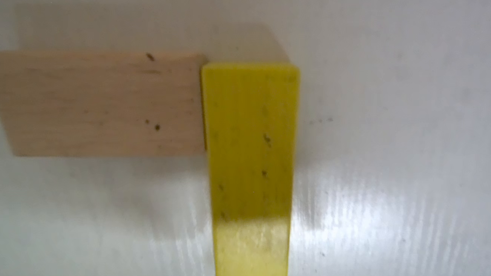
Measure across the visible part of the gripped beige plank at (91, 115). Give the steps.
Actual span: about 3.0 cm
Edge pixels: (91, 51), (91, 156)
Span in pixels = 156 - 51 = 105 px
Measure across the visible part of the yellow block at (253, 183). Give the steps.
Actual span: about 2.8 cm
Edge pixels: (209, 183), (292, 183)
Span in pixels = 292 - 209 = 83 px
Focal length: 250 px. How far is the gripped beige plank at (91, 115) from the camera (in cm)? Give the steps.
Depth = focal length * actual span / span in pixels = 250 * 3.0 / 105 = 7.1 cm
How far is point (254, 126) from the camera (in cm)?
7.8
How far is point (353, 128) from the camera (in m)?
0.094
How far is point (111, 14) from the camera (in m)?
0.077
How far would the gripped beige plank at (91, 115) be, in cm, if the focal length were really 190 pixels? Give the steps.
Depth = focal length * actual span / span in pixels = 190 * 3.0 / 105 = 5.4 cm
